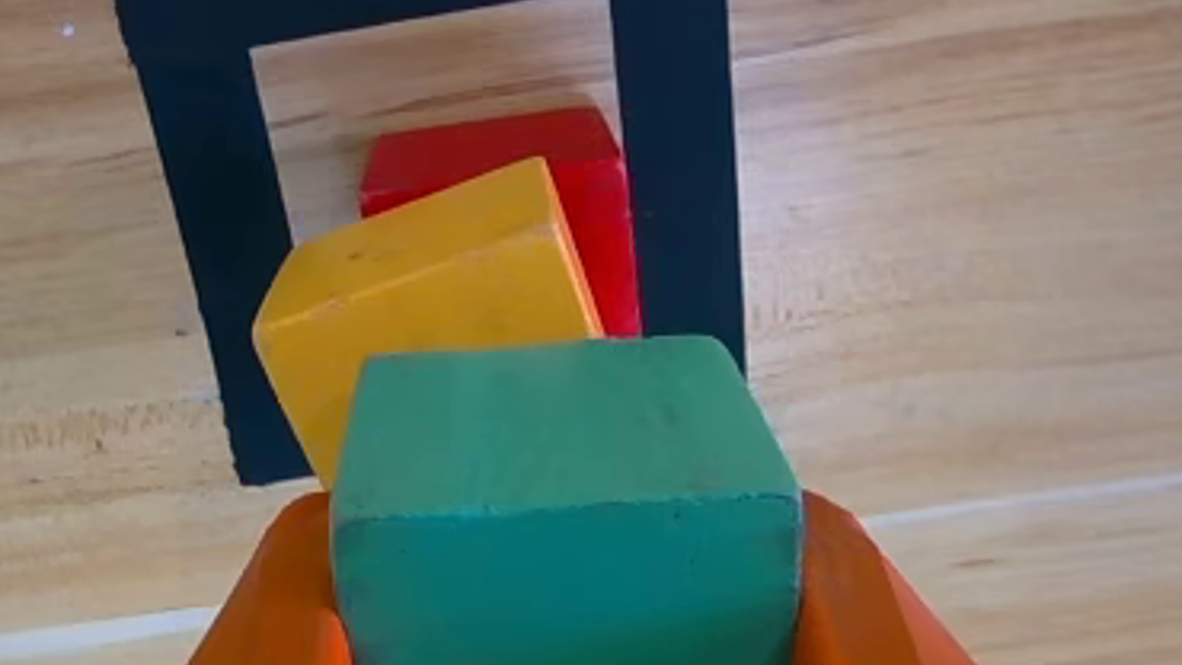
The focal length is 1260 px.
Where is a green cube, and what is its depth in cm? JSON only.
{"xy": [563, 567], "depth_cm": 11.5}
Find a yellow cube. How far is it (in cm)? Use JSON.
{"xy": [423, 298], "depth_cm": 15.3}
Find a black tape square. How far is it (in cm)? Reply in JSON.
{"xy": [190, 167], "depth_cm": 22.5}
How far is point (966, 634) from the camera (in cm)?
27.3
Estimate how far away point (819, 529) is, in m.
0.127
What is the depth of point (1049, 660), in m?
0.277
